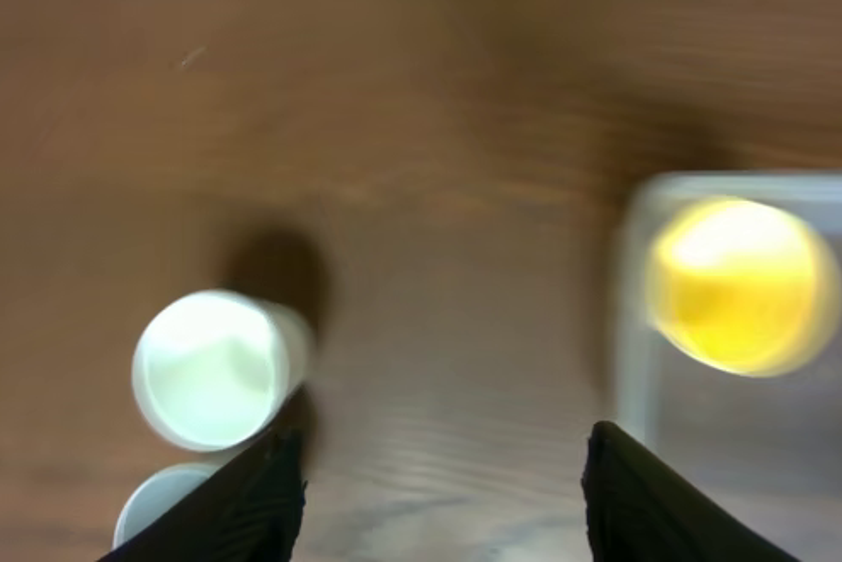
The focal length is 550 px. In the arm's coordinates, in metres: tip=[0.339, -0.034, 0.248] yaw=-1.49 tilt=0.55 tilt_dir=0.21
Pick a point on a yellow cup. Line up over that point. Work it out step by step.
Yellow cup: at (742, 273)
Going straight down, the gripper lands at: (460, 344)
Error right in the picture: about 0.141 m
Error up in the picture: about 0.043 m
Picture right, in the arm's axes = (cos(yaw), sin(yaw)) = (cos(-1.49), sin(-1.49)) = (0.081, -0.997)
Picture up, in the arm's axes = (-sin(yaw), cos(yaw)) = (0.997, 0.081)
Move = error right * picture right + error up * picture up = 0.141 * (0.081, -0.997) + 0.043 * (0.997, 0.081) = (0.054, -0.137) m
Target = tip + move = (0.339, -0.034) + (0.054, -0.137) = (0.393, -0.171) m
Distance to move = sqrt(0.054^2 + (-0.137)^2) = 0.147 m
Already lined up (within 0.02 m)? 0.147 >= 0.02, so no
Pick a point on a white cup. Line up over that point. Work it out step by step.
White cup: at (220, 363)
Going straight down, the gripper lands at: (460, 344)
Error right in the picture: about -0.151 m
Error up in the picture: about -0.013 m
Picture right, in the arm's axes = (cos(yaw), sin(yaw)) = (cos(-1.49), sin(-1.49)) = (0.081, -0.997)
Picture up, in the arm's axes = (-sin(yaw), cos(yaw)) = (0.997, 0.081)
Move = error right * picture right + error up * picture up = -0.151 * (0.081, -0.997) + (-0.013) * (0.997, 0.081) = (-0.025, 0.149) m
Target = tip + move = (0.339, -0.034) + (-0.025, 0.149) = (0.314, 0.115) m
Distance to move = sqrt((-0.025)^2 + 0.149^2) = 0.151 m
Already lined up (within 0.02 m)? 0.151 >= 0.02, so no
